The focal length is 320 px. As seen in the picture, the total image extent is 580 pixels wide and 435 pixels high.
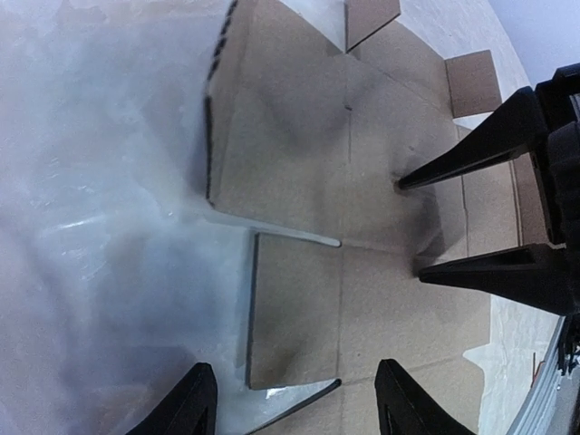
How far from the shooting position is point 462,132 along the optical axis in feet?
0.70

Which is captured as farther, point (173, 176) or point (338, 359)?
point (338, 359)

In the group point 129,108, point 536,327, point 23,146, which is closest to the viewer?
point 23,146

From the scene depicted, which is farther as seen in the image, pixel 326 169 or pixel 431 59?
pixel 431 59

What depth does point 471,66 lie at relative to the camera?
204 mm

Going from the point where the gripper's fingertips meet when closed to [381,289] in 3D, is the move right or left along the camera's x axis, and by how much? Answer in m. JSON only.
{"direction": "right", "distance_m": 0.040}

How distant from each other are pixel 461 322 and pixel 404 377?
125 mm

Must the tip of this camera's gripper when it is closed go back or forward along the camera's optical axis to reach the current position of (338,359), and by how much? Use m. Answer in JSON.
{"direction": "forward", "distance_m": 0.029}

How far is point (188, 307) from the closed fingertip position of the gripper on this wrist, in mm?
41

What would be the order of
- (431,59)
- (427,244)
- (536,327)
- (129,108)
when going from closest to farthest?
(129,108), (427,244), (431,59), (536,327)

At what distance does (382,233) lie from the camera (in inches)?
5.79

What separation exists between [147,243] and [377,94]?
13.9 centimetres

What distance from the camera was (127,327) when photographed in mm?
87

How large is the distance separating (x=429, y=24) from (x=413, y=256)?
8.33 inches

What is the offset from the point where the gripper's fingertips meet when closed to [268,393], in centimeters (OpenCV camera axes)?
(-0.9, 1.4, 1.2)

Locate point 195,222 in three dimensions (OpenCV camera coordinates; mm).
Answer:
(-32, 1, 104)

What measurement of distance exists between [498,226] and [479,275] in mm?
140

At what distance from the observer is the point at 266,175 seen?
0.12 metres

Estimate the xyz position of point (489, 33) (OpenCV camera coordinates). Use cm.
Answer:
(28.3, -26.2, 34.1)

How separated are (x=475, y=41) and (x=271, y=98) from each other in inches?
12.48

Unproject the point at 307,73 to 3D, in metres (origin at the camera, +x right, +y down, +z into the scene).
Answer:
(0.008, -0.068, 0.140)

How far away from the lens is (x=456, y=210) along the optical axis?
0.19 metres

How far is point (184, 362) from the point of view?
3.70 inches

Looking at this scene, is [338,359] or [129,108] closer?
[129,108]

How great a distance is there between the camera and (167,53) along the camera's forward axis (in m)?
0.11

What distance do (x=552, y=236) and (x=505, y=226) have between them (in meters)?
0.13

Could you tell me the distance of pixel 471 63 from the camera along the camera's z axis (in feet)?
0.67
